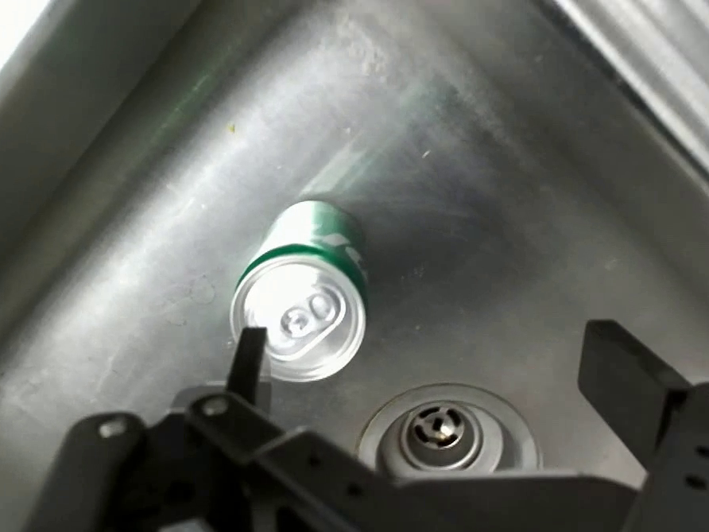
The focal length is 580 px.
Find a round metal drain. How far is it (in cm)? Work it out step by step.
Position in the image: (447, 428)
Opposite edges: (363, 432), (529, 429)
Size in pixels = sqrt((529 - 363)^2 + (432 - 429)^2) = 166 px
True size: about 10.3 cm
Distance from the camera = focal length * true size / size in pixels = 580 * 10.3 / 166 = 36.0 cm
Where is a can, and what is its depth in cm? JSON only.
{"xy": [301, 287], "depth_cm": 22.9}
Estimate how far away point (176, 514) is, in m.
0.117
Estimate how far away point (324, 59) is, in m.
0.304
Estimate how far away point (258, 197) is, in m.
0.328
